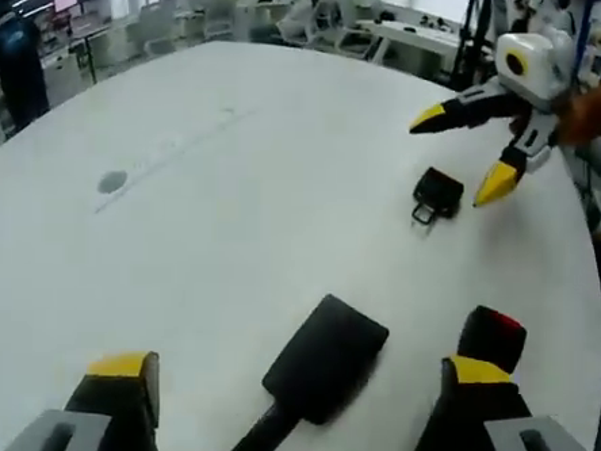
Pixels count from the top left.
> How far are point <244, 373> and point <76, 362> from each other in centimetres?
13.5 cm
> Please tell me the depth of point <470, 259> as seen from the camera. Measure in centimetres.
24.5 cm
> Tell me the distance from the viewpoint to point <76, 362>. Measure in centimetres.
15.2 cm
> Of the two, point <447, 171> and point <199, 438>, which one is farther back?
point <447, 171>
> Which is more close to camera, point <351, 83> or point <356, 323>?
point <356, 323>
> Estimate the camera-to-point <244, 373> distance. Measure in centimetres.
17.0 cm
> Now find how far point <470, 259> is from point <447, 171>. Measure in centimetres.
15.0 cm
